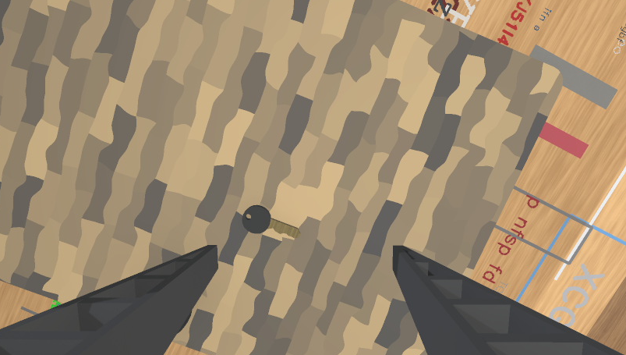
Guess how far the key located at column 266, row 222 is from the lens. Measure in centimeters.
21.8 centimeters.
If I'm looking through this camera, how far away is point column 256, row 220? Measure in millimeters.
217 millimeters.
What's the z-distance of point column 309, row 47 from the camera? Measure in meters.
0.205 meters.
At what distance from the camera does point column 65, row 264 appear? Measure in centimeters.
22.8 centimeters.
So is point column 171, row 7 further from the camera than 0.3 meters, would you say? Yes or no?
No.
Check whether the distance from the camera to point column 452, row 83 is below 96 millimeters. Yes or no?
No.
